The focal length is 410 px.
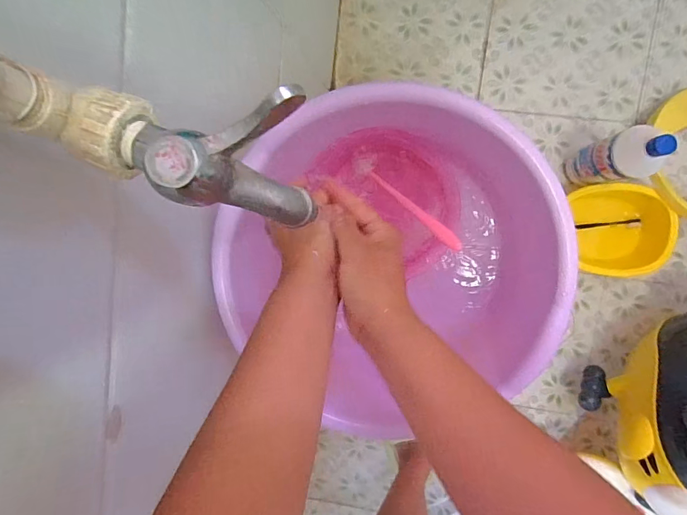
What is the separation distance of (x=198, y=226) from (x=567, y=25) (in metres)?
0.81

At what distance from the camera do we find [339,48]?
0.84 m

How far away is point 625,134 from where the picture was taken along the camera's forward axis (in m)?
0.57

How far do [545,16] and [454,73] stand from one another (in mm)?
201

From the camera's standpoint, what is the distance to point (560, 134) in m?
0.80

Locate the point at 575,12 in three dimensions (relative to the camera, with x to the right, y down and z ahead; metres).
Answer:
(0.454, -0.479, 0.773)

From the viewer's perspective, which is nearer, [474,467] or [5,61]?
[5,61]

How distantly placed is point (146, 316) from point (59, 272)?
92 millimetres

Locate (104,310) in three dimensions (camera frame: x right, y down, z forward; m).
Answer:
(-0.167, 0.037, 0.299)

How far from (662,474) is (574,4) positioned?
834mm

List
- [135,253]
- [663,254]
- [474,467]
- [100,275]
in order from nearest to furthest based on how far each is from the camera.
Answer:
[474,467] < [100,275] < [135,253] < [663,254]

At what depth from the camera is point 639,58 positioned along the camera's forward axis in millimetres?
760

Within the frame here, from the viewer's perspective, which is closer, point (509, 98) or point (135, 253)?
point (135, 253)

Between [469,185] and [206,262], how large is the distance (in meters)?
0.32

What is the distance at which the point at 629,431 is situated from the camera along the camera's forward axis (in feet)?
2.09

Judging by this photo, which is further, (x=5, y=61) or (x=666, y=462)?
(x=666, y=462)

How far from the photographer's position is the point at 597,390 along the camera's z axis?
2.387 feet

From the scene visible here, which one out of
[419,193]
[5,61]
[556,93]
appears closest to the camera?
[5,61]

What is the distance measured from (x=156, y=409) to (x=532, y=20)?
901 mm

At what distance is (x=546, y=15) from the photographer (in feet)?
2.56

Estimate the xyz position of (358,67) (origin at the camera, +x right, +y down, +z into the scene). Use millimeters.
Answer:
(33, -391, 840)

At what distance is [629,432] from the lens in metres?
0.63

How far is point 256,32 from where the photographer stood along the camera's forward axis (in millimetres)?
507
